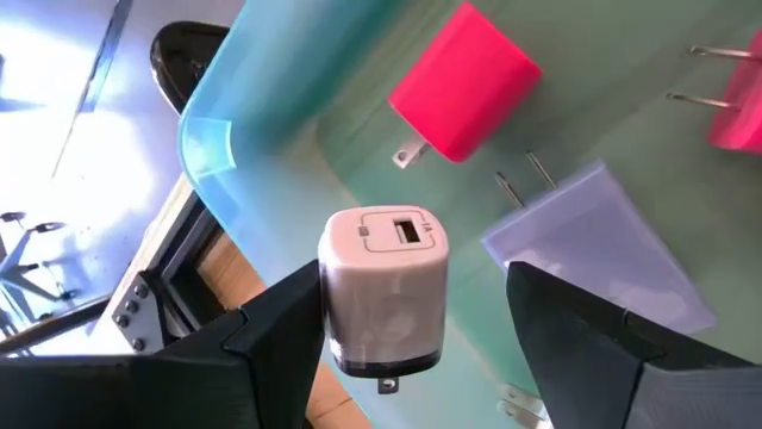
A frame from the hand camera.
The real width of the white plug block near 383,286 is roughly 28 mm.
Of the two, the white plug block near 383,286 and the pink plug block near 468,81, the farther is the pink plug block.
